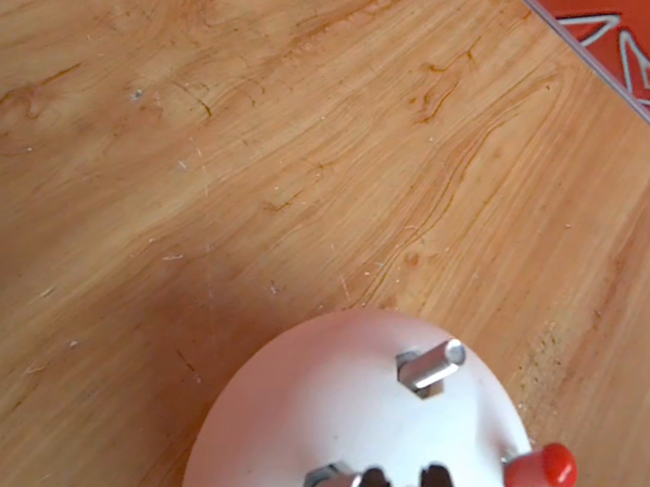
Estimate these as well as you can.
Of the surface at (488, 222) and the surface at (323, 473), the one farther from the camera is the surface at (488, 222).
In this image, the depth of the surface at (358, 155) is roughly 0.332 meters.
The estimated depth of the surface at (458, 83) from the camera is 0.383 meters.
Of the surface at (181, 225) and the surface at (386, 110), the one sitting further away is the surface at (386, 110).
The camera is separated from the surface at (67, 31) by 0.303 meters.
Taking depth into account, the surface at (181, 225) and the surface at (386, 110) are 0.147 meters apart.
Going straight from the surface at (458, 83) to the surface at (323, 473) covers 0.299 meters.
